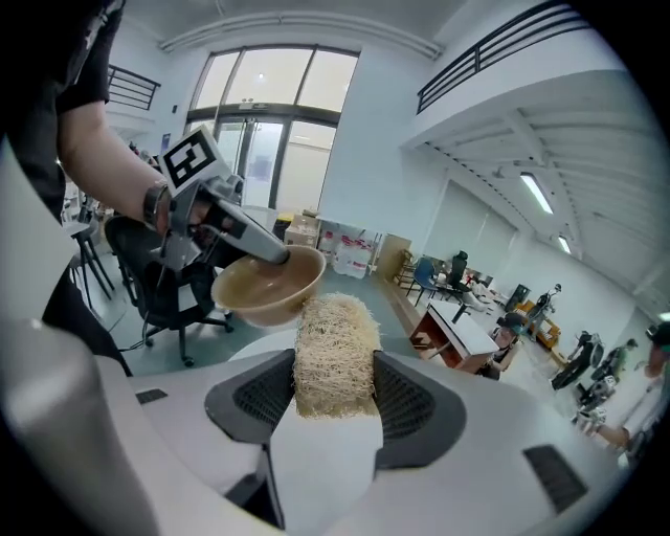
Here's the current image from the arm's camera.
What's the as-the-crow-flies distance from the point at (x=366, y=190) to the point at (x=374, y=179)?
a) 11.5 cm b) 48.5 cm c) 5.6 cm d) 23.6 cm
d)
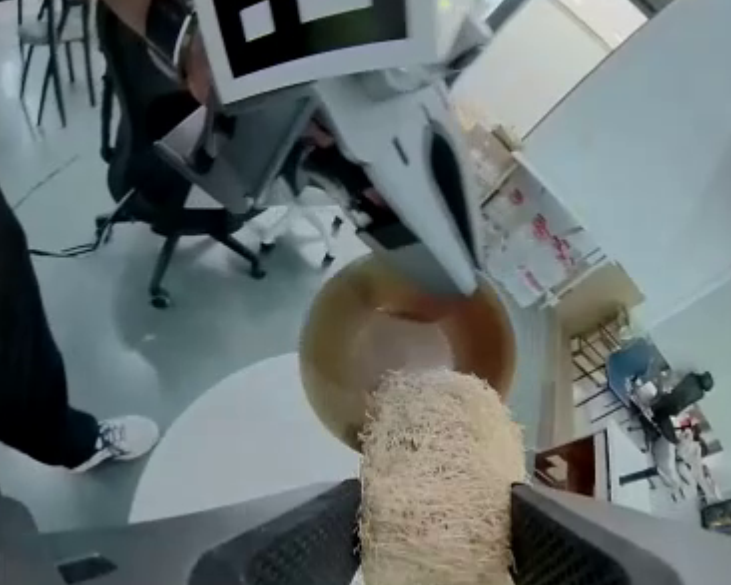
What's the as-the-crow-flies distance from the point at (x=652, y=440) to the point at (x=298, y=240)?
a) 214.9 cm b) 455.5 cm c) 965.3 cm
b)
